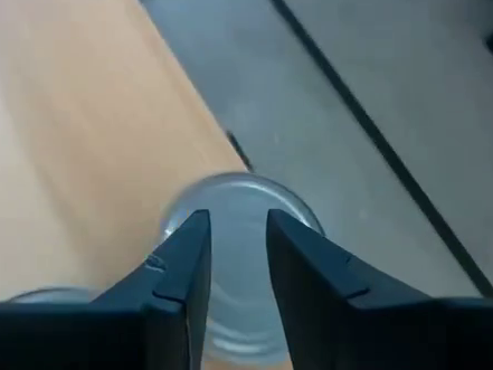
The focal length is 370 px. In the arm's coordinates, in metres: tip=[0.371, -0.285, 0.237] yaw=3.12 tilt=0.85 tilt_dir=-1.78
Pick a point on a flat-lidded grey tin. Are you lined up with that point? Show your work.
Flat-lidded grey tin: pixel (247, 307)
Where the gripper would land if it went straight down: (199, 283)
Error right in the picture ≈ 0.014 m
Error up in the picture ≈ -0.015 m
Picture right, in the arm's axes = (cos(yaw), sin(yaw)) = (cos(3.12), sin(3.12)) = (-1.000, 0.022)
Picture up, in the arm's axes = (-sin(yaw), cos(yaw)) = (-0.022, -1.000)
Move = error right × picture right + error up × picture up = 0.014 × (-1.000, 0.022) + (-0.015) × (-0.022, -1.000) = (-0.014, 0.015) m
New position = tip + move = (0.371, -0.285) + (-0.014, 0.015) = (0.357, -0.270) m
Distance to move = √((-0.014)² + 0.015²) = 0.021 m
Lined up (within 0.02 m)? 0.021 ≥ 0.02, so no
